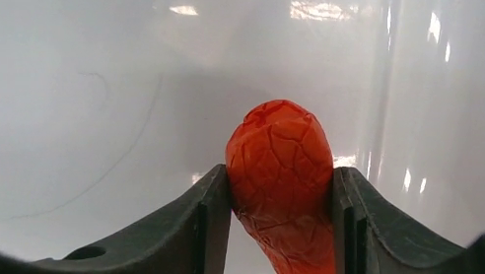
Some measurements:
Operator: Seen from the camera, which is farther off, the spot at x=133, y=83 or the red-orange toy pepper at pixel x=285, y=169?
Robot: The spot at x=133, y=83.
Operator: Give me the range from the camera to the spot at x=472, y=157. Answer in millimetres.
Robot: 189mm.
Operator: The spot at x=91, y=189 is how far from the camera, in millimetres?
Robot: 194mm.
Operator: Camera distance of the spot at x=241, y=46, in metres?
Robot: 0.176m.
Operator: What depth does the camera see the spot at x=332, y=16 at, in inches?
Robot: 6.8in.
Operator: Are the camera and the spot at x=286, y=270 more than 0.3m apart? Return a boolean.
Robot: False
